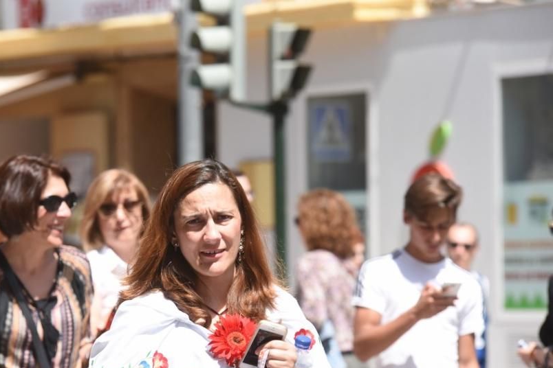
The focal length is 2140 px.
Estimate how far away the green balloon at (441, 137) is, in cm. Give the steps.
Edge pixels: (447, 120), (431, 158)
Actual size ≈ 42.6 cm
Size in the image = √((447 - 431)² + (158 - 120)²) = 41 px
Distance = focal length × actual size / size in the image = 2140 × 42.6 / 41 = 2223.5 cm
